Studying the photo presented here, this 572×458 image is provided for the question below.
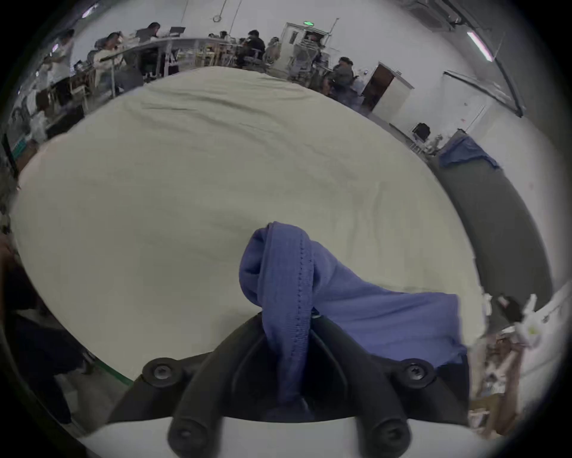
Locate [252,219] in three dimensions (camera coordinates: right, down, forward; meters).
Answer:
(-0.045, -0.013, 0.220)

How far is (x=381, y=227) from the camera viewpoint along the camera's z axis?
31.4 centimetres

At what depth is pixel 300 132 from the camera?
412mm

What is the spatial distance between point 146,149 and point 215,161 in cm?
14.6

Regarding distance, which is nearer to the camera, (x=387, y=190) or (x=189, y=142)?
(x=189, y=142)

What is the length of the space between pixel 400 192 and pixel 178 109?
0.691 m

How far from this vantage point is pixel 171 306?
13.5 centimetres

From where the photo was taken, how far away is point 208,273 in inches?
6.59

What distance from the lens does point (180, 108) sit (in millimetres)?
315

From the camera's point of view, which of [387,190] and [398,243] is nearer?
[398,243]

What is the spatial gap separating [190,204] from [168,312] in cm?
13.6

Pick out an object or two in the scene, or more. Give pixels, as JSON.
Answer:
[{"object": "blue fabric", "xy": [294, 297]}]

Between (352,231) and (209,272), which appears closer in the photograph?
(209,272)

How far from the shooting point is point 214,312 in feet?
0.490

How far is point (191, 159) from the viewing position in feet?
0.782

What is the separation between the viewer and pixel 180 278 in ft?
0.502

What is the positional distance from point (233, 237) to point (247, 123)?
1.017 feet

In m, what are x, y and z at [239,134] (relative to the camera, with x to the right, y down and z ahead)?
(-0.099, -0.200, 0.315)
